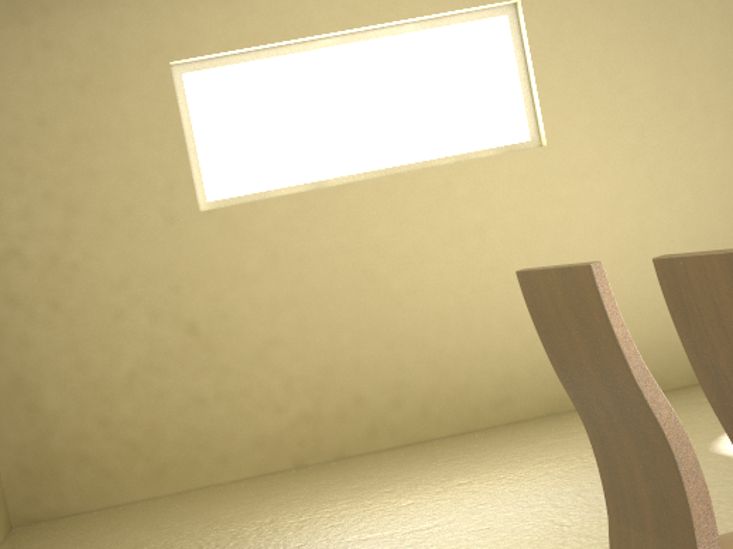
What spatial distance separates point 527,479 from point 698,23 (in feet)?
10.7

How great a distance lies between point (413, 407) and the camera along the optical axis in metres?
7.17

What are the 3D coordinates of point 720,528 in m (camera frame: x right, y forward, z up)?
(1.16, 4.15, -0.84)

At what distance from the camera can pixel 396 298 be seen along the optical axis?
716 cm

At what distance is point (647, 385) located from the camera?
1.90 m

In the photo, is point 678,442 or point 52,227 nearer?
point 678,442

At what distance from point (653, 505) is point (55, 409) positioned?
17.4 feet

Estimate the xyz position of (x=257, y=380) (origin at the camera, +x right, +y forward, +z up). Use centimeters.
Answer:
(-61, 703, -60)

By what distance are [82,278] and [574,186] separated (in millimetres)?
2850

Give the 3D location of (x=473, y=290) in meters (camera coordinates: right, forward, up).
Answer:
(0.61, 7.24, -0.09)

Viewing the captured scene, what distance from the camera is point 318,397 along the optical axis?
279 inches

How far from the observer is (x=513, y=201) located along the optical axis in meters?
7.28

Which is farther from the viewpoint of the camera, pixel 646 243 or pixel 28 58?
pixel 646 243

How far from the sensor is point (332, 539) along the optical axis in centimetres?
503

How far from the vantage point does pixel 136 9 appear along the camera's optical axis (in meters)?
6.97

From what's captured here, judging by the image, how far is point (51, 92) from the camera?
22.6ft

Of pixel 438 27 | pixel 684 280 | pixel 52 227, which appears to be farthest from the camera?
pixel 438 27

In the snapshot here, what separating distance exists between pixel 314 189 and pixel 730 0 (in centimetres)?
266

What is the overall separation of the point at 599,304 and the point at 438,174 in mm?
5347

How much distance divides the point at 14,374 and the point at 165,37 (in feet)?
6.74

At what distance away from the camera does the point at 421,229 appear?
7196 millimetres

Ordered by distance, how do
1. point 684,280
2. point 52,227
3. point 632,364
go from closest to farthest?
1. point 684,280
2. point 632,364
3. point 52,227

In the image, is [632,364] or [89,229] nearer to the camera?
[632,364]
